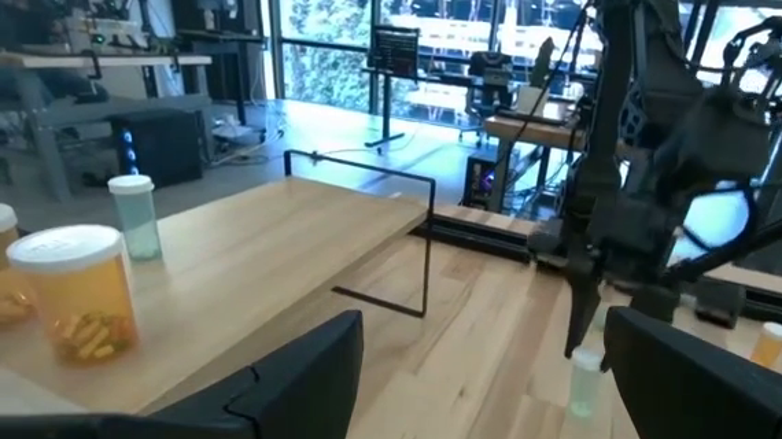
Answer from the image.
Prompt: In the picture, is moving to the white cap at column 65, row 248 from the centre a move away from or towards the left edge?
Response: towards

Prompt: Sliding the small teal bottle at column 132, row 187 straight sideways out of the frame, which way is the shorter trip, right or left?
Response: left

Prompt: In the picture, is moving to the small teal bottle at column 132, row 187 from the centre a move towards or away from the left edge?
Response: towards

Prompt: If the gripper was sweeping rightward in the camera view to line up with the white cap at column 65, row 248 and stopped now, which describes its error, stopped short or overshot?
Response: overshot

